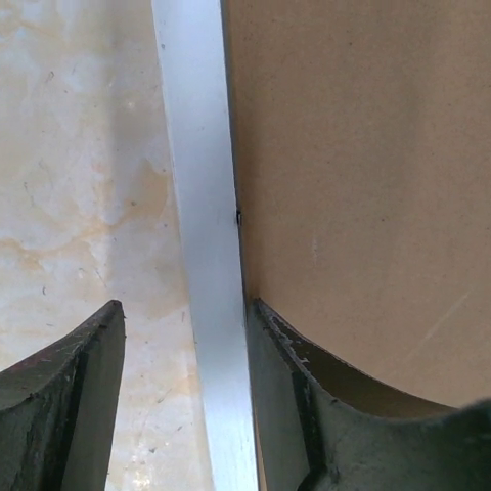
Is the brown backing board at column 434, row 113 to the gripper's left or to its right?
Answer:
Right
Determine the axial distance between the fingertips and the brown backing board. In centimeters, please.
Answer:
About 4.8 cm
